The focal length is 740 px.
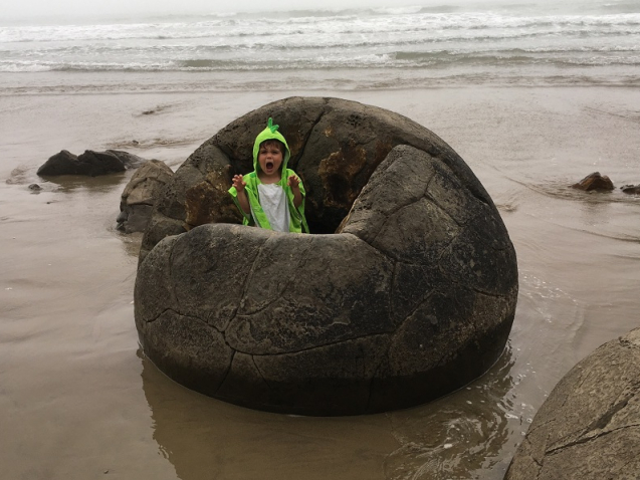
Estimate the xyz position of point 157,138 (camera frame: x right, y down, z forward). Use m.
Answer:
(-2.33, -1.46, 10.58)

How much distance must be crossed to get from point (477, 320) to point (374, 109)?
1496 millimetres

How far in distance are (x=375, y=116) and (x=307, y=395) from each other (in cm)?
176

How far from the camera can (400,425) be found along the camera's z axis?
366 centimetres

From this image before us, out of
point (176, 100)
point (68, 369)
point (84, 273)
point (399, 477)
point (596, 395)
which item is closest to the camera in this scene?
point (596, 395)

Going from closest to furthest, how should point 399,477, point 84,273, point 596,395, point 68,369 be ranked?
point 596,395, point 399,477, point 68,369, point 84,273

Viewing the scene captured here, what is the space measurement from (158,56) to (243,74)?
16.0 feet

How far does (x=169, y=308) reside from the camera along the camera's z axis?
3896 millimetres

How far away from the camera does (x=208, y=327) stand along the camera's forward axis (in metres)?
3.70

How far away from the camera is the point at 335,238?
3644 mm

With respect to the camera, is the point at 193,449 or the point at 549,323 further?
the point at 549,323

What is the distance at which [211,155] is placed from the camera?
474 cm

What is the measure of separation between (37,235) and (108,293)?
1.55 metres

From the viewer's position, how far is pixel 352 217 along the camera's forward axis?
12.6 feet

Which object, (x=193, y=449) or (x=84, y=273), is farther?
(x=84, y=273)

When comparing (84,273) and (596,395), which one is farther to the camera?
(84,273)

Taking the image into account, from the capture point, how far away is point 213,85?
1547 centimetres

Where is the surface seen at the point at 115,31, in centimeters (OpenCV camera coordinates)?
(-797, -811, 2888)

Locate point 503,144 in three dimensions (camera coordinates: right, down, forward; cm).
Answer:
(237, -124, 964)

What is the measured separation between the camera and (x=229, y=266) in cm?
370

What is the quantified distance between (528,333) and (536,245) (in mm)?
1701

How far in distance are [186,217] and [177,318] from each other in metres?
0.95

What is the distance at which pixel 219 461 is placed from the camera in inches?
136
